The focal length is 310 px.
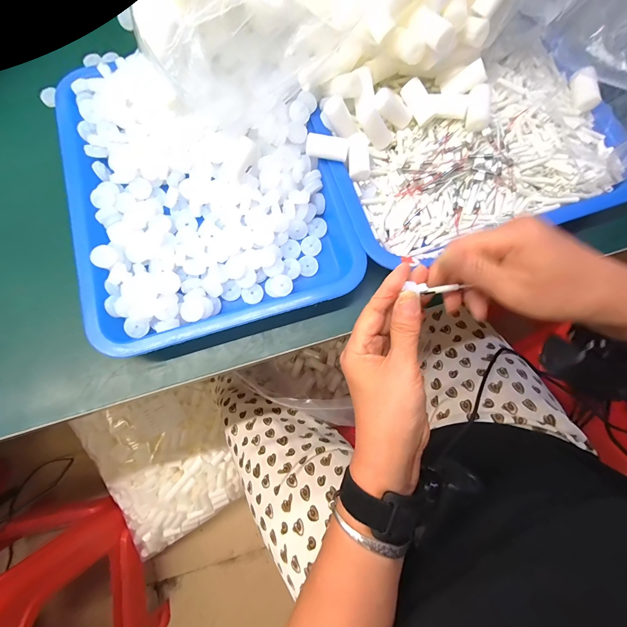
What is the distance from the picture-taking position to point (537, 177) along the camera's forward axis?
313 mm

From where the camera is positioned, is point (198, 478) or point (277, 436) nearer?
point (277, 436)

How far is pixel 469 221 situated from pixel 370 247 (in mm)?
110

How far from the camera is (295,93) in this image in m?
0.312

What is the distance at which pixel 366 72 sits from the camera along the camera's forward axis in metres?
0.302

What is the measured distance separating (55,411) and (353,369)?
30.2 cm

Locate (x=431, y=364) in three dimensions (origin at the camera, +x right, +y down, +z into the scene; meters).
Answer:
(0.196, 0.084, 0.512)

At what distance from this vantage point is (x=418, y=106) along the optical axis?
31.8 centimetres

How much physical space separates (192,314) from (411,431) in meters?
0.215

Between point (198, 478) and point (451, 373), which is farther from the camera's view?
point (198, 478)

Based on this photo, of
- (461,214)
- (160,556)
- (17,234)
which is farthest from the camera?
(160,556)

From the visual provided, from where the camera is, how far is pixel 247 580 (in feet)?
3.075

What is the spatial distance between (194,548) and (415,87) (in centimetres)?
124.6

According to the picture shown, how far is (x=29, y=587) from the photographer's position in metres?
0.641

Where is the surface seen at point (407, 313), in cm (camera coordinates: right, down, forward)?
(6.9, 0.0, 22.7)

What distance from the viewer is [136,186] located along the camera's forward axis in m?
0.331

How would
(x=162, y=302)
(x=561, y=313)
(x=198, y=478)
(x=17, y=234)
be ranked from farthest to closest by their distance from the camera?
1. (x=198, y=478)
2. (x=17, y=234)
3. (x=162, y=302)
4. (x=561, y=313)

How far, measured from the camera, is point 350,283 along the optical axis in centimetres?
28.8

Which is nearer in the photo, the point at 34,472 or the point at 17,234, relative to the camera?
the point at 17,234

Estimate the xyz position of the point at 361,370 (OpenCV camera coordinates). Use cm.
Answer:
(3.6, 4.2, 23.0)

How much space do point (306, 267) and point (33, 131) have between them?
46.9 centimetres

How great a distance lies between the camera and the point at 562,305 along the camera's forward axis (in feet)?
0.670

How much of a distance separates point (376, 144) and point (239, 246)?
0.589 ft
